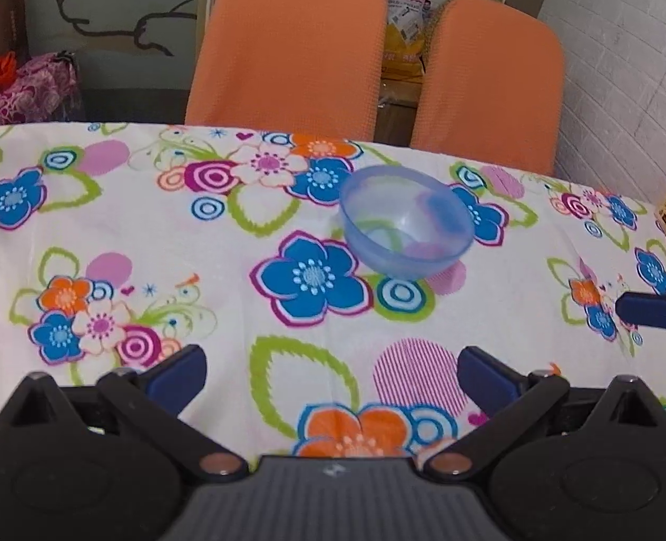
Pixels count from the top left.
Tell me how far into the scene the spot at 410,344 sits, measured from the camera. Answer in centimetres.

24.8

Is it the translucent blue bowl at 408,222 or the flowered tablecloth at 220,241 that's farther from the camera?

translucent blue bowl

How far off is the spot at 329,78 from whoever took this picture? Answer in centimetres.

69.2

